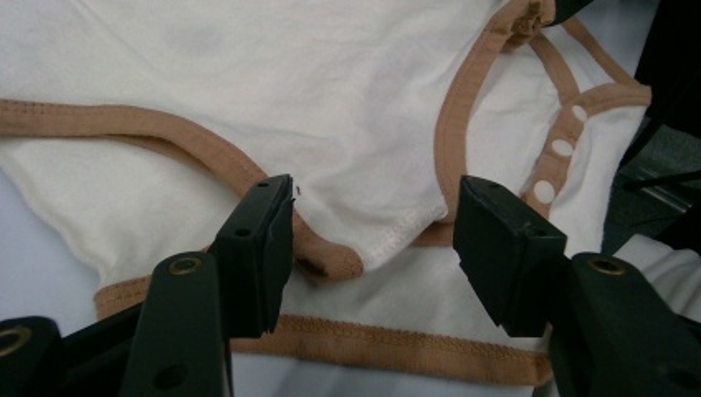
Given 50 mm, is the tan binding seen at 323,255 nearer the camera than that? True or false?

False.

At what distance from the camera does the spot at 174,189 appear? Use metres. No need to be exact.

About 0.12 m.

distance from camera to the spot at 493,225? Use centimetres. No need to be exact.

About 8 cm.

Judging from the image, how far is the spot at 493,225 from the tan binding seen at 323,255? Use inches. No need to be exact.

About 2 in.

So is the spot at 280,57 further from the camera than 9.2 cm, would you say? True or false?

True.

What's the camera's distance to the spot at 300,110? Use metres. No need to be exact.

About 0.15 m.

